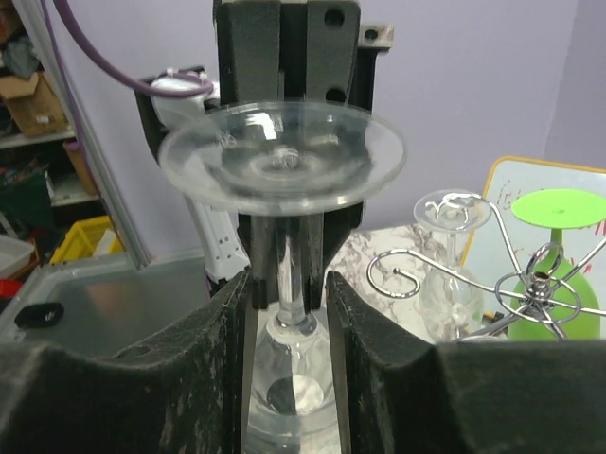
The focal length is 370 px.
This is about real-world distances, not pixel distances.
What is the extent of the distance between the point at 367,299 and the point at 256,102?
86 millimetres

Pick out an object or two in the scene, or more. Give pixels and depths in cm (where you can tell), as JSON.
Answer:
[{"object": "yellow crate", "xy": [85, 241], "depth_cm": 230.9}, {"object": "green glass", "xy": [559, 206]}, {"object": "wine glass rack", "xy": [538, 282]}, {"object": "inverted clear glass", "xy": [452, 213]}]

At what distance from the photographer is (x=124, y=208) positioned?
83.5cm

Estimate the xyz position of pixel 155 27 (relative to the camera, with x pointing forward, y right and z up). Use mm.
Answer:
(671, -274, 369)

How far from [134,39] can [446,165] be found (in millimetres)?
728

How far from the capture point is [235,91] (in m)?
0.148

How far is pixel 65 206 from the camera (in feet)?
7.415

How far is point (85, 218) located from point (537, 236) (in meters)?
2.475

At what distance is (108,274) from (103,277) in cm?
1.2

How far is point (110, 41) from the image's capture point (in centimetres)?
67.2

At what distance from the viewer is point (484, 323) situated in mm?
646

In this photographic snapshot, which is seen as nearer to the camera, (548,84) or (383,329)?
(383,329)

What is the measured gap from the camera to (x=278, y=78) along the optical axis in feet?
0.474

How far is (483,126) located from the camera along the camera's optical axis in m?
0.871

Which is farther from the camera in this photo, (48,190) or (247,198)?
(48,190)

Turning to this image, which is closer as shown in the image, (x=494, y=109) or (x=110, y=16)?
(x=110, y=16)

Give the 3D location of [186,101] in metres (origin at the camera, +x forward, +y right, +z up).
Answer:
(0.378, -0.123, 0.131)

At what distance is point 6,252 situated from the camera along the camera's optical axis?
206.2 centimetres
